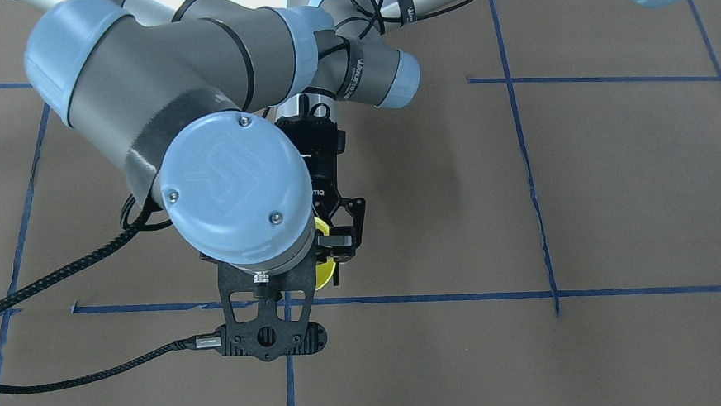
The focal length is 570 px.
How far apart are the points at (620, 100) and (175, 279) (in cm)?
82.3
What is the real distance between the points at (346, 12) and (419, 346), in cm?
47.5
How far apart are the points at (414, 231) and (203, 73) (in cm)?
57.9
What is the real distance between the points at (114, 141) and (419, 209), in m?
0.647
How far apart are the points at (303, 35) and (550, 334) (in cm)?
59.7
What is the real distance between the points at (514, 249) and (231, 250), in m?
0.682
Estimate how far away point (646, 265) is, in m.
0.883
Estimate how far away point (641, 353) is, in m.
0.828
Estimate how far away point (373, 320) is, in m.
0.827
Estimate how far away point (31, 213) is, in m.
0.876
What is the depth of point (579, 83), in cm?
102.2
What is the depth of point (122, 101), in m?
0.315
